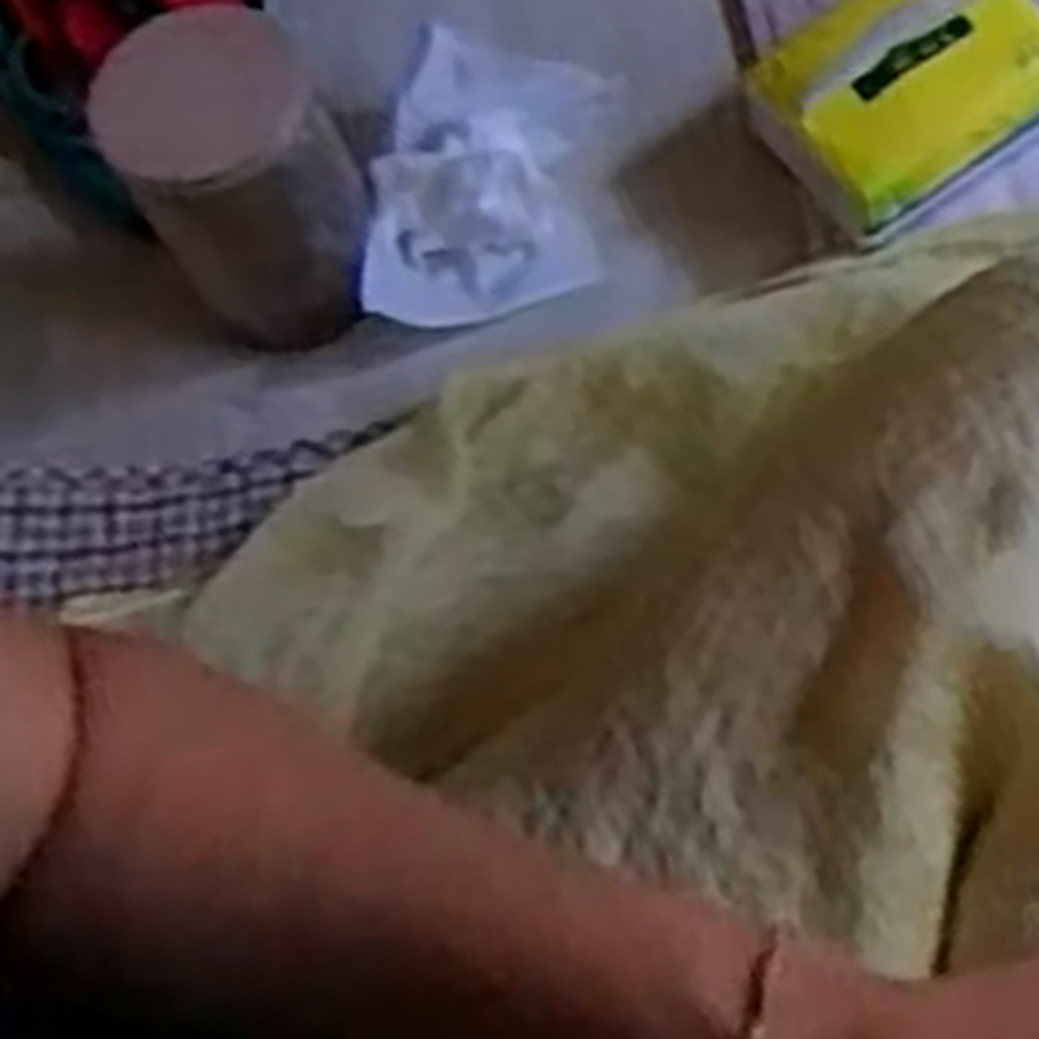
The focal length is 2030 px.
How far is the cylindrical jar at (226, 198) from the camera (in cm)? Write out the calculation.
Edge pixels: (159, 16), (320, 343)
Actual size ≈ 14.9 cm
Size in pixels = √((320 - 159)² + (343 - 16)²) = 364 px
Depth = focal length · actual size / size in pixels = 2030 · 14.9 / 364 = 83.1 cm
